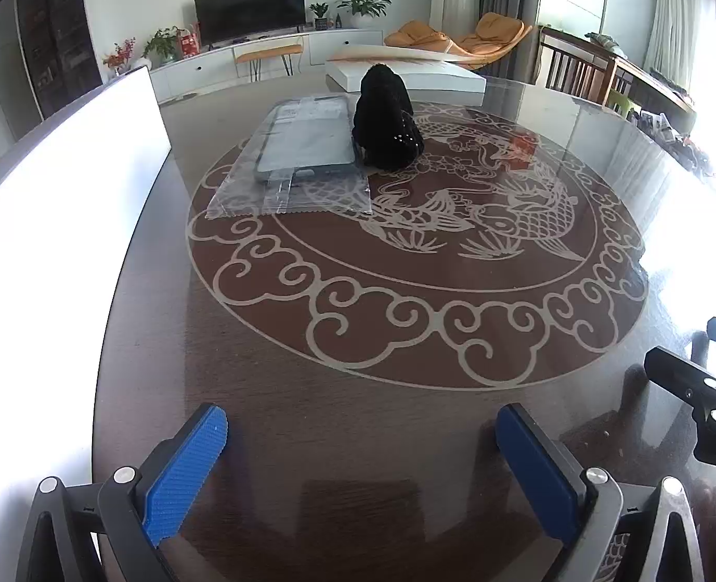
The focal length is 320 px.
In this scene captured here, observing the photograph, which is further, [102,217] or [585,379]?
[102,217]

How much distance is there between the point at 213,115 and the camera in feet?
1.08

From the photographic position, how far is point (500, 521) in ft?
0.28

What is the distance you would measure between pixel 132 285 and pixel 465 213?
0.685 feet

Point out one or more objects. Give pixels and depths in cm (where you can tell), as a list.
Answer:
- pale fish-and-cloud medallion [419, 288]: 15.2 cm
- clear plastic bag [305, 158]
- orange lounge chair [492, 33]
- white cabinet [203, 71]: 196.8 cm

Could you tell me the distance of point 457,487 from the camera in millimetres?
96

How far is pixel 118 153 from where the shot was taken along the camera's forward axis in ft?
0.53

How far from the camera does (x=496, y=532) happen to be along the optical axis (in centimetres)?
8.3

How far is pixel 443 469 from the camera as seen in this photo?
3.95 inches

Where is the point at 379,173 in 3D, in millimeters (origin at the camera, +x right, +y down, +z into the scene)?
(15, -84, 218)

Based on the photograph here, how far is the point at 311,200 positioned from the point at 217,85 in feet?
9.12

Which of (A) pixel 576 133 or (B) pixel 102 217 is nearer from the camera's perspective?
(B) pixel 102 217

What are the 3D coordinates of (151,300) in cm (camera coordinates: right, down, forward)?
(-11.4, 0.3, 15.1)

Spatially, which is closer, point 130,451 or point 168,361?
point 130,451

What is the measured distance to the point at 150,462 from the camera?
66 millimetres

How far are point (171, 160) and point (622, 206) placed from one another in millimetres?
431

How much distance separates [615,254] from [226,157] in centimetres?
31.7

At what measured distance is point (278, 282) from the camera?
0.15m
